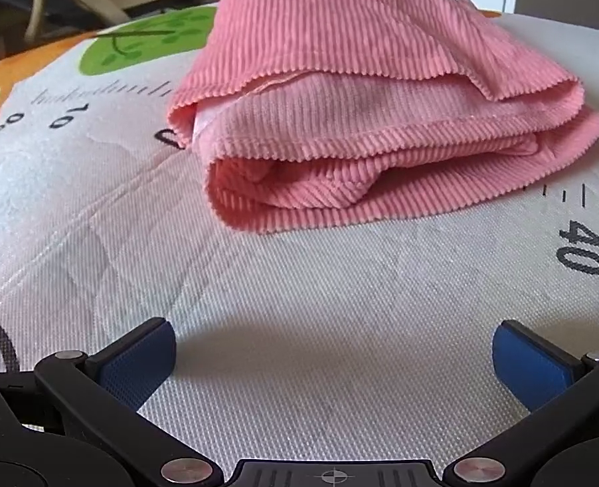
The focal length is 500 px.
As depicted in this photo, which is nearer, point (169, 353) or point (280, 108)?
point (169, 353)

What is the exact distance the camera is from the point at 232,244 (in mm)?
190

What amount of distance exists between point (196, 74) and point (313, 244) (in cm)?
10.0

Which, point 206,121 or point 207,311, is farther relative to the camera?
point 206,121

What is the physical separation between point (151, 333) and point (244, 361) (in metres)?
0.036

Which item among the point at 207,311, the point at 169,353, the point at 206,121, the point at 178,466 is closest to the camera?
the point at 178,466

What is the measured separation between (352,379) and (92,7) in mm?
936

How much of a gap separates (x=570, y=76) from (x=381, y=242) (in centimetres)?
13.1

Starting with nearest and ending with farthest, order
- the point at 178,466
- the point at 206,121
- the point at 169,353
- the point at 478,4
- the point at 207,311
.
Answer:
1. the point at 178,466
2. the point at 169,353
3. the point at 207,311
4. the point at 206,121
5. the point at 478,4

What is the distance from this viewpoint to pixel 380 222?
196 mm

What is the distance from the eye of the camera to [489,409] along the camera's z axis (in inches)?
5.29

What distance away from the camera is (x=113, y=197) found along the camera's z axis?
0.208 meters

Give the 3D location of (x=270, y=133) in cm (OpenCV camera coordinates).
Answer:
(-1.1, -4.2, 18.5)

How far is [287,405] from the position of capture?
0.461ft

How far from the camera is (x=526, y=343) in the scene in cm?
11.4

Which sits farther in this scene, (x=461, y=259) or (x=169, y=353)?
(x=461, y=259)

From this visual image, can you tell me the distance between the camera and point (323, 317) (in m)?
0.164

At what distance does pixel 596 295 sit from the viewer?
0.529 ft

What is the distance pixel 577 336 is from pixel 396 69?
132mm

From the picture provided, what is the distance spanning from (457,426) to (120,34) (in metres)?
0.426

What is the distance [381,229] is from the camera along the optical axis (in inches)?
7.63

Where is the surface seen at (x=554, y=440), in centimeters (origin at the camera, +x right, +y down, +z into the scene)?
(3.9, 3.2, 6.6)

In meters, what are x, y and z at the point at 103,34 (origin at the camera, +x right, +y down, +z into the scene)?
(-0.192, -0.196, 0.418)
